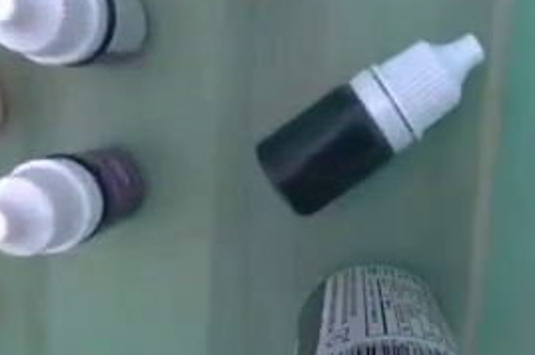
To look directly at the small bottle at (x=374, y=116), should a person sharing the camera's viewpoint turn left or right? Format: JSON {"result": "right"}
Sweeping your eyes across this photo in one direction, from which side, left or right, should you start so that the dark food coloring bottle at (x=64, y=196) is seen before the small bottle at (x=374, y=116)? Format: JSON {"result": "left"}
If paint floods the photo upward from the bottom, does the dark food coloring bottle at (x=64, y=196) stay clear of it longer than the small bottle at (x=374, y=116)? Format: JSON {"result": "no"}
